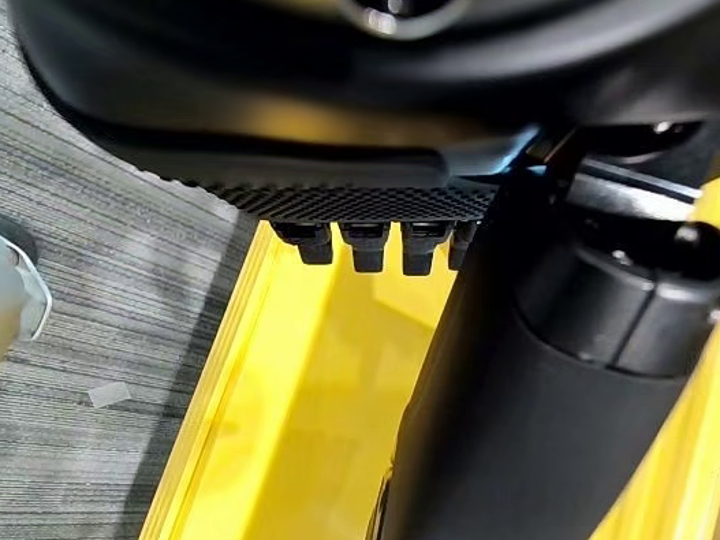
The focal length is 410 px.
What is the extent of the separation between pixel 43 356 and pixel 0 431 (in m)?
0.09

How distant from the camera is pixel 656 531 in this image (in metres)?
0.16

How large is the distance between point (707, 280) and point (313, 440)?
0.50 m

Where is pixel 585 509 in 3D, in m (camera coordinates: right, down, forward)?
(0.041, 0.044, 0.069)

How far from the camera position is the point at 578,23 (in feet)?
0.14

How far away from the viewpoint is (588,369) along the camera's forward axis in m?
0.06

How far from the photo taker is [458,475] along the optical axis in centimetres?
7.5

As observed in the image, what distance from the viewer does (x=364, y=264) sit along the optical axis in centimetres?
16.6

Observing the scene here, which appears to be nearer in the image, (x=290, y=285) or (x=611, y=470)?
(x=611, y=470)

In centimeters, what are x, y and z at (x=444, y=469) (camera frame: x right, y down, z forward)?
(1.7, 3.9, 7.7)

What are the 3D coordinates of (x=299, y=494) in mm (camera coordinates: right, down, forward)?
(-73, 272, 491)

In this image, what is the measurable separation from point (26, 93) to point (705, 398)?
0.68m

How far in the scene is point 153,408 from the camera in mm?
591

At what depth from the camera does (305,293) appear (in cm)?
49.2

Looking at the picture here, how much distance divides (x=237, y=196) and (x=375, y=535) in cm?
9.7

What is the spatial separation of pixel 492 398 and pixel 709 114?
49mm

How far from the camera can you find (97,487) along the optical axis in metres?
0.55

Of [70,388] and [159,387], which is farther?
[159,387]

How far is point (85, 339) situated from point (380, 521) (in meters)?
0.56

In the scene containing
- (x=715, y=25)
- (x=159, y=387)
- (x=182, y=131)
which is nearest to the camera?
(x=715, y=25)

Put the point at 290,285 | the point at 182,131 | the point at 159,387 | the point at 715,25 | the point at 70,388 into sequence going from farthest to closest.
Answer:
the point at 159,387 > the point at 70,388 > the point at 290,285 > the point at 182,131 > the point at 715,25

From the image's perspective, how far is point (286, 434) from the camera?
0.48 meters

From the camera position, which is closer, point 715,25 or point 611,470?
point 715,25
